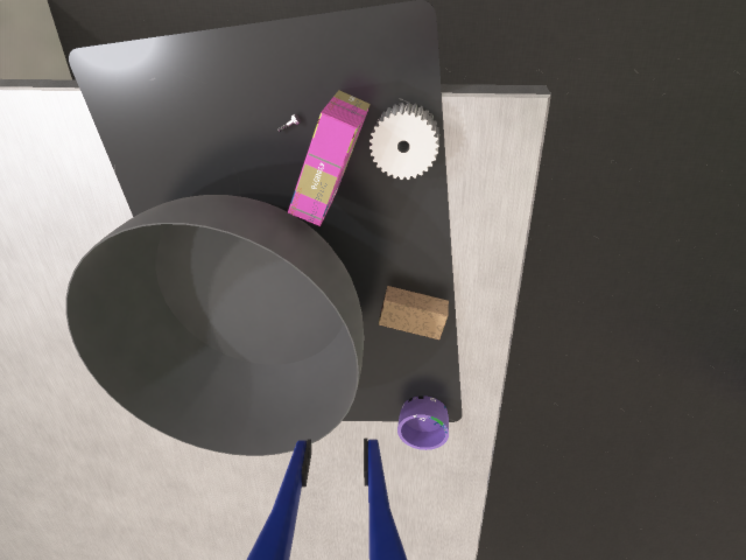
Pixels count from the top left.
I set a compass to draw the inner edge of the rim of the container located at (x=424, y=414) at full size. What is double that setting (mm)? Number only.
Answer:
42
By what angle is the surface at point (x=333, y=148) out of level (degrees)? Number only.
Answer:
0
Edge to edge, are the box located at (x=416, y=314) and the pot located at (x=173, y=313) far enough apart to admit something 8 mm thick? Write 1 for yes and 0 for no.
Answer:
1
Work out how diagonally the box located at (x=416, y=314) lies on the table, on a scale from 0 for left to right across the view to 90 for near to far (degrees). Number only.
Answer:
11
